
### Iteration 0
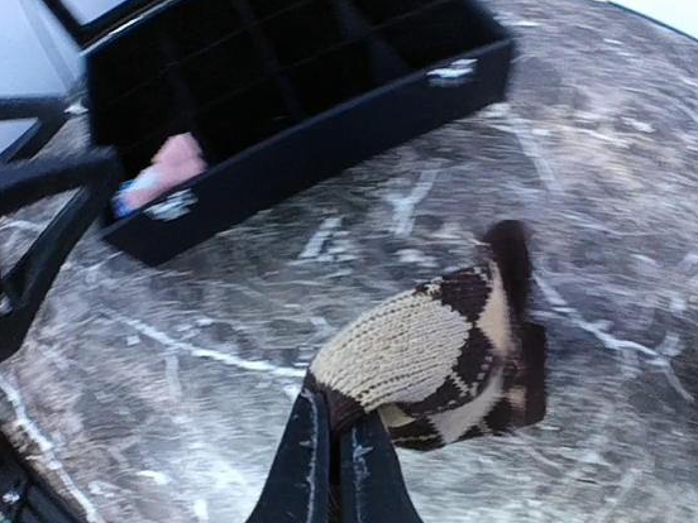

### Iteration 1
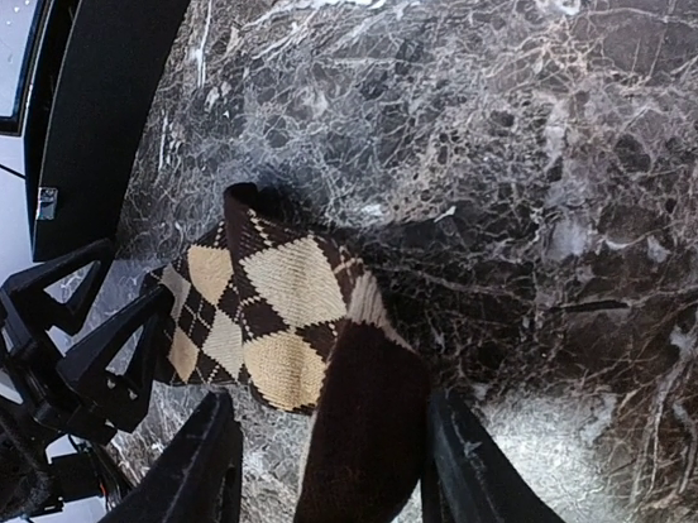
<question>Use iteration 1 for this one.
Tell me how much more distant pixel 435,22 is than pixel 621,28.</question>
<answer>By about 4.0 centimeters.</answer>
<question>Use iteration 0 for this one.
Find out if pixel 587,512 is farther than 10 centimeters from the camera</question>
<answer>yes</answer>
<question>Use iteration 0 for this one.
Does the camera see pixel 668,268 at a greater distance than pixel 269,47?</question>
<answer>no</answer>
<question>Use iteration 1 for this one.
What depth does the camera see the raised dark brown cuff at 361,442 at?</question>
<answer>Close to 8.8 centimeters.</answer>
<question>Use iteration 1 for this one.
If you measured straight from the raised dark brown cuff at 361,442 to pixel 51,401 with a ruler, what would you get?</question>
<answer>About 18.3 centimeters.</answer>
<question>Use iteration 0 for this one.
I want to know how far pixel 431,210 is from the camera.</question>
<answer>33.0 centimeters, roughly.</answer>
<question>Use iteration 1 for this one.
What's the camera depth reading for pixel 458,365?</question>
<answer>Approximately 12.9 centimeters.</answer>
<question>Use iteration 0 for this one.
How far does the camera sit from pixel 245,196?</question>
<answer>32.4 centimeters or so.</answer>
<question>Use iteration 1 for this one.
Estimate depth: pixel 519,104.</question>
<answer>It's roughly 11.3 centimeters from the lens.</answer>
